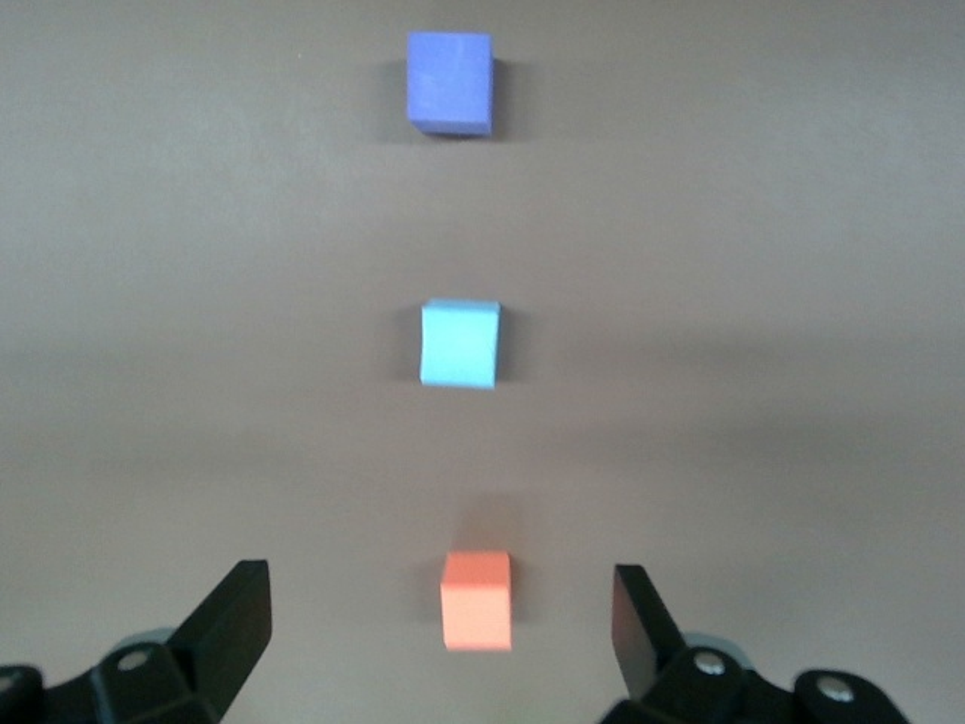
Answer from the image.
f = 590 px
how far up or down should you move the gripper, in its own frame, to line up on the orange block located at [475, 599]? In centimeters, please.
19.3 down
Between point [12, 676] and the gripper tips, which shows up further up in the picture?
The gripper tips
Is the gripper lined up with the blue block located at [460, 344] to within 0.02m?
No
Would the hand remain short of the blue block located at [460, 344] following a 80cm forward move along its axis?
No
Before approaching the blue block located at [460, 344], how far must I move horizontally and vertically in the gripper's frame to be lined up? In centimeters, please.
0.7 left, then 3.9 up
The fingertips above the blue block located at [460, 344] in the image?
No
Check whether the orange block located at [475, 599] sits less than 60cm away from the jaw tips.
Yes
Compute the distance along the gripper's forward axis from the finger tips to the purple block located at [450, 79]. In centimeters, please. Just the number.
28.9
